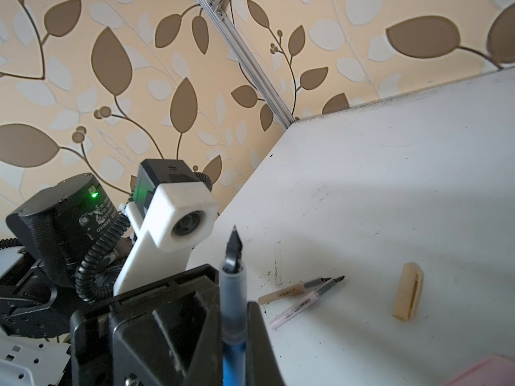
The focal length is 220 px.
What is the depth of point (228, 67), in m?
0.734
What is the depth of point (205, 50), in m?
0.697
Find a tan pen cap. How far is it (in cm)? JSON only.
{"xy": [410, 283], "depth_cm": 23.8}
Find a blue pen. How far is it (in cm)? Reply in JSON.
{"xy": [232, 267], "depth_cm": 8.1}
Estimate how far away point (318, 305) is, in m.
0.299
